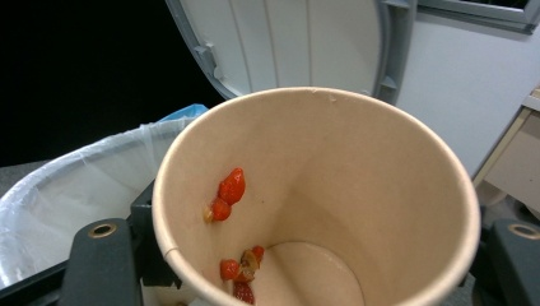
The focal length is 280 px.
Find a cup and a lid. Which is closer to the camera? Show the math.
Cup: at (357, 207), depth ≈ 13.1 cm
Lid: at (266, 45), depth ≈ 20.5 cm
Compare the depths: 13.1 < 20.5
Closer: cup
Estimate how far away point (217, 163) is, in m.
0.102
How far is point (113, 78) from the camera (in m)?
0.761
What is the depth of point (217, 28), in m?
0.236
